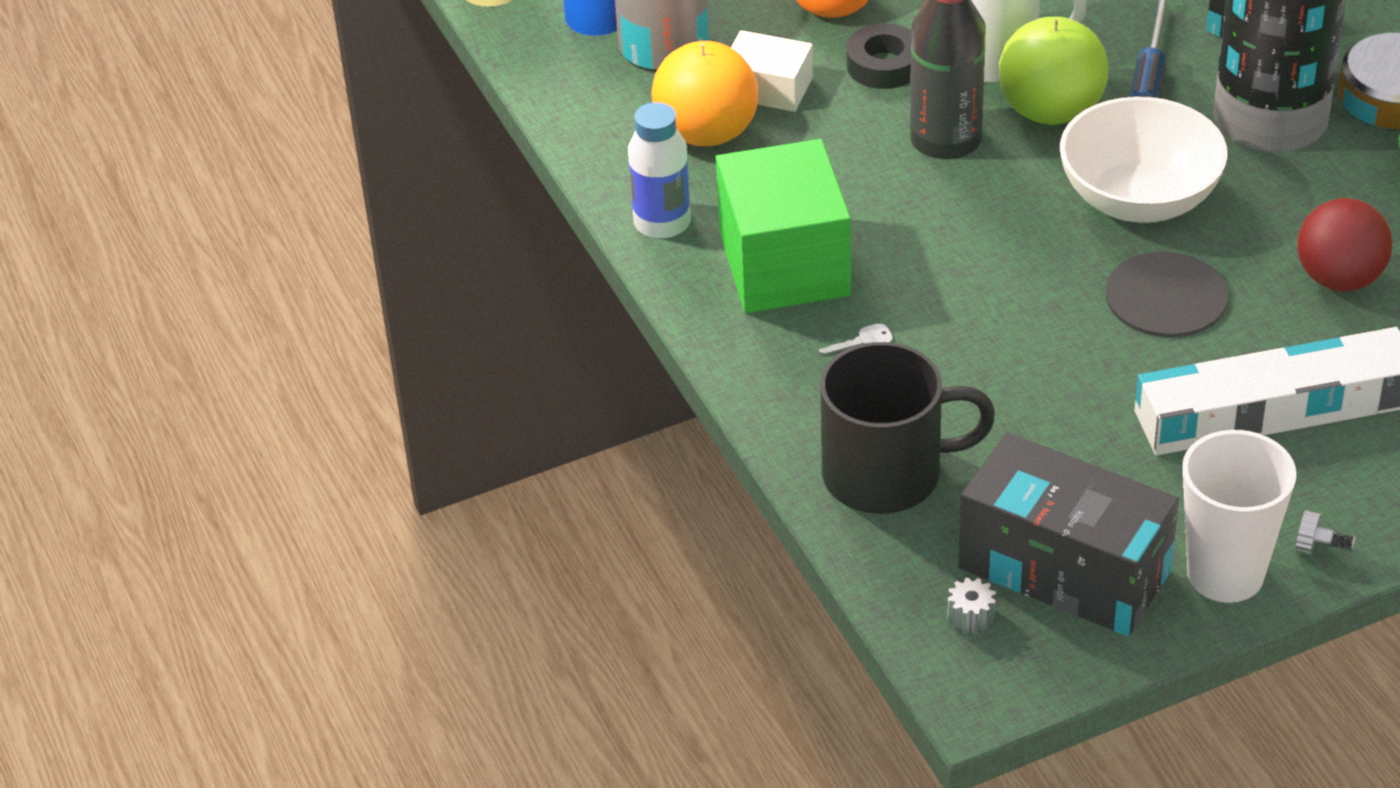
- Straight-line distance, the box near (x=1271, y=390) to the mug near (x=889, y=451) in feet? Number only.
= 0.9
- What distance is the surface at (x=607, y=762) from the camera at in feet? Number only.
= 9.6
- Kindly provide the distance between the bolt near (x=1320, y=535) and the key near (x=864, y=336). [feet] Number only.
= 1.2
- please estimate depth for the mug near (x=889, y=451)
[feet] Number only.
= 6.2
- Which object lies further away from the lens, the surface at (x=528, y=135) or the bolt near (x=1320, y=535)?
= surface at (x=528, y=135)
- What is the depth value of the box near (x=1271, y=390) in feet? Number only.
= 6.4
